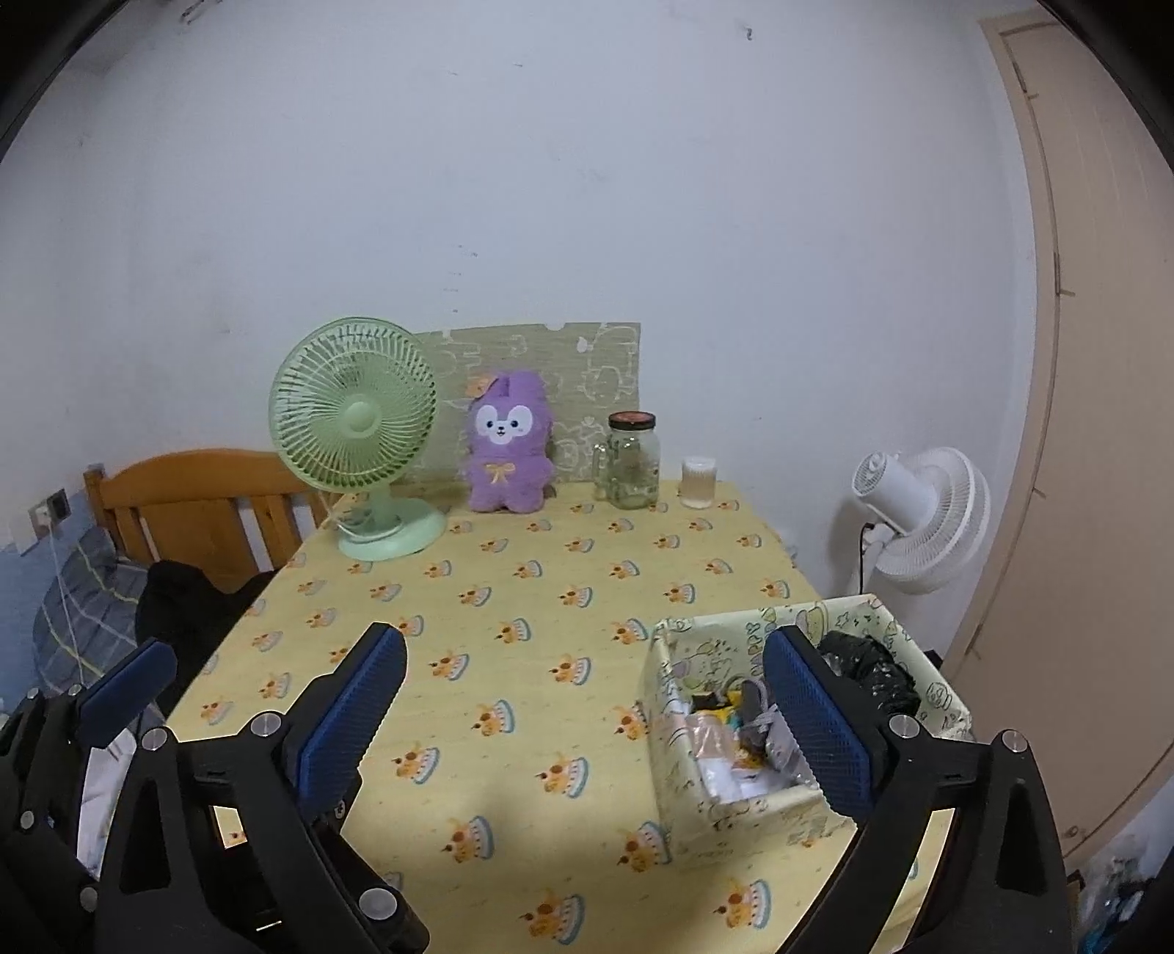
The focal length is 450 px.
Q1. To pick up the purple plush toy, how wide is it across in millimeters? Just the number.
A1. 119

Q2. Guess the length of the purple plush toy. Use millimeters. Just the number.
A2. 221

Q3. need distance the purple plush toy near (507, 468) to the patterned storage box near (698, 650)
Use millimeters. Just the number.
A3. 443

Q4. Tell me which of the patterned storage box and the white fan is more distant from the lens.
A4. white fan

